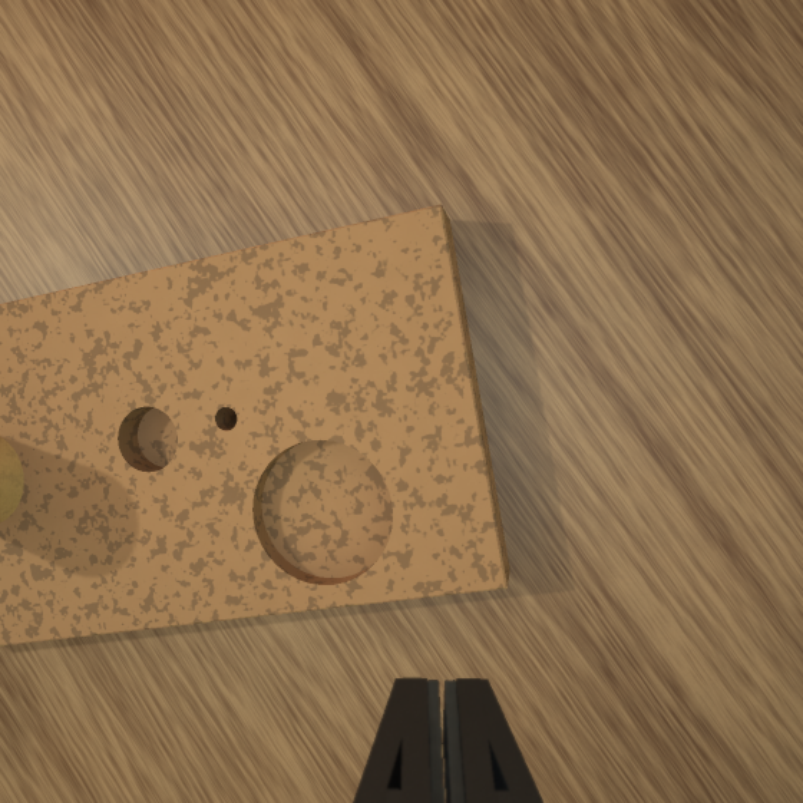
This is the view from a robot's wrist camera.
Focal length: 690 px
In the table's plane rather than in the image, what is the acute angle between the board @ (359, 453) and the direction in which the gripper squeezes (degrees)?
10

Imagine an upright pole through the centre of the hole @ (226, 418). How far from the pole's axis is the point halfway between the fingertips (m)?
0.076

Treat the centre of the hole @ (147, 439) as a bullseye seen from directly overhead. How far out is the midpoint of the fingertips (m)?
0.094

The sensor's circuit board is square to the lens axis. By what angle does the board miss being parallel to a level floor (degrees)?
11

